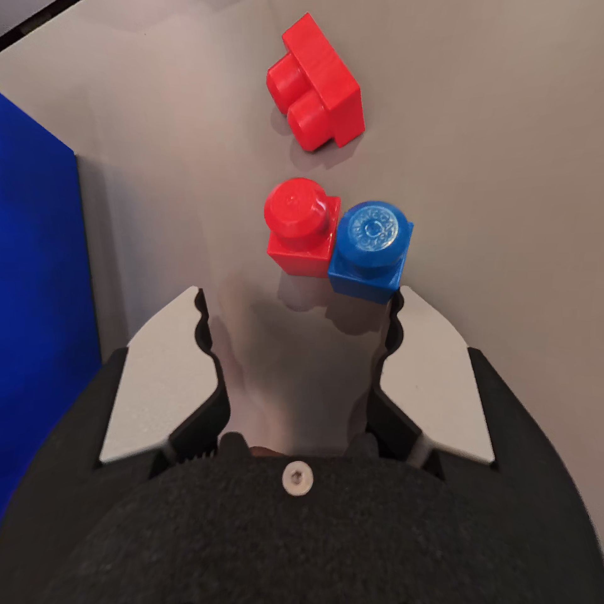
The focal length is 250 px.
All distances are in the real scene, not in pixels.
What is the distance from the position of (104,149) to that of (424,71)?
0.801 ft

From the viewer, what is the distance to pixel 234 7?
20.2 centimetres

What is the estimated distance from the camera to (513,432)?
0.060 m

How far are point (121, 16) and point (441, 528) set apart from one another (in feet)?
1.298

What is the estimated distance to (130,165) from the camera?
0.199 meters

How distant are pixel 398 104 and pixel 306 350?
6.48 inches

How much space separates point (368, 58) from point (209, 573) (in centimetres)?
24.9

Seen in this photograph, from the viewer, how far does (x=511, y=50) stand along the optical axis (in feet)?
0.492

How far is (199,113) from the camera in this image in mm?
193

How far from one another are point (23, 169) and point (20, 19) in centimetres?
25.2

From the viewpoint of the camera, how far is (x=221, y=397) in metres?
0.071

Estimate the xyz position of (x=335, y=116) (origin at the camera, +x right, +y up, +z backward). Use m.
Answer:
(0.018, 0.102, -0.140)

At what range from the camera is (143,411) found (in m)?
0.065

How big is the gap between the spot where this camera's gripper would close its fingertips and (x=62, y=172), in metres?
0.206

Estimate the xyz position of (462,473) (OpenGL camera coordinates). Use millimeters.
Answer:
(34, -36, -53)

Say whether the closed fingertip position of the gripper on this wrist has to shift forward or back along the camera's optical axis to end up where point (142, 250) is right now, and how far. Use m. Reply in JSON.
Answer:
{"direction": "forward", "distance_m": 0.040}

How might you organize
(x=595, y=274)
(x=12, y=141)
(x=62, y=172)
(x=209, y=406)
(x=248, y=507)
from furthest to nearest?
(x=62, y=172)
(x=12, y=141)
(x=595, y=274)
(x=209, y=406)
(x=248, y=507)

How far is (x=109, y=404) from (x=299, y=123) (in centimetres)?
15.8

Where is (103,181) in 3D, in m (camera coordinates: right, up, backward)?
(-0.159, 0.096, -0.202)

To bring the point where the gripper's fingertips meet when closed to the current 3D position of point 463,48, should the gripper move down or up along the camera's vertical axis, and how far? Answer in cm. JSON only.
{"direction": "up", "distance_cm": 14.7}

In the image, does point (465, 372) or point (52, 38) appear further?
point (52, 38)

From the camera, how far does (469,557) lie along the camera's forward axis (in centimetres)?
4.0

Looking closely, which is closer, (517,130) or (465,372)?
(465,372)

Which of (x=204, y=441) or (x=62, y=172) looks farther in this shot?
(x=62, y=172)

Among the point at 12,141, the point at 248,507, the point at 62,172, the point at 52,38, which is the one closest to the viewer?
the point at 248,507

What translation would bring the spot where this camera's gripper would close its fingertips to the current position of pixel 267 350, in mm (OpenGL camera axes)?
(-20, -39, -10)

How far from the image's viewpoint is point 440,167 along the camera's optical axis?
0.148 metres
